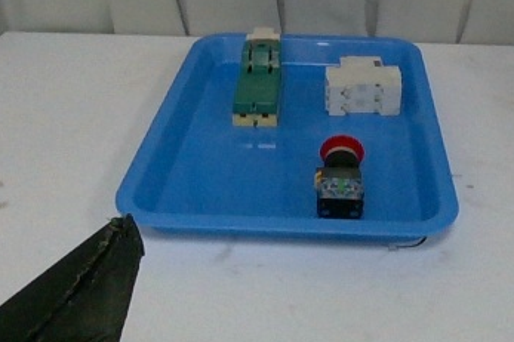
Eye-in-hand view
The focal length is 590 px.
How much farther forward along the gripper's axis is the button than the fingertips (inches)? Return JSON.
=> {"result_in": 11.8}
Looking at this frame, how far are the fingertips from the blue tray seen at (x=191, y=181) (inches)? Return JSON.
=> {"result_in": 17.1}
